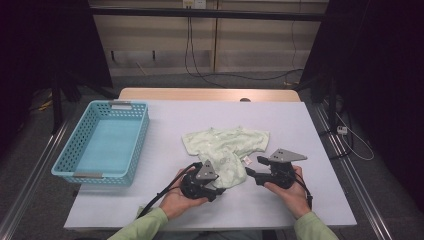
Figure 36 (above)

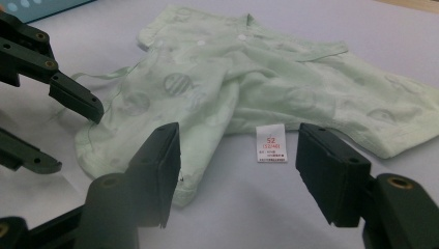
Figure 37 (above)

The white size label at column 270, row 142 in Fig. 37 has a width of 0.020 metres.
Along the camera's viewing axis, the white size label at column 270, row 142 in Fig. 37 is 0.154 metres out.
